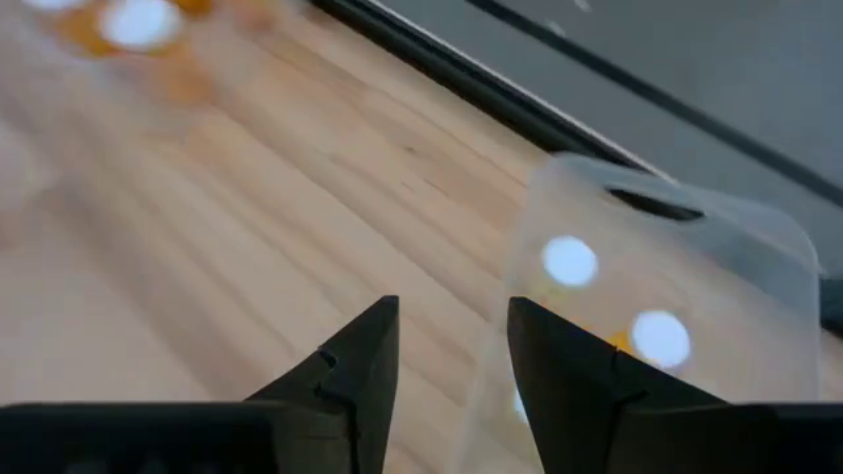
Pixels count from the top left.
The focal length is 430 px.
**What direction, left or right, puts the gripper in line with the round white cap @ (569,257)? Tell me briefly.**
Confirmed: right.

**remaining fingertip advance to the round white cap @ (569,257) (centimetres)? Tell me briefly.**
10.6cm ahead.

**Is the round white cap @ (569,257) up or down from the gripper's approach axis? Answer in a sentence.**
It's down in the gripper's frame.

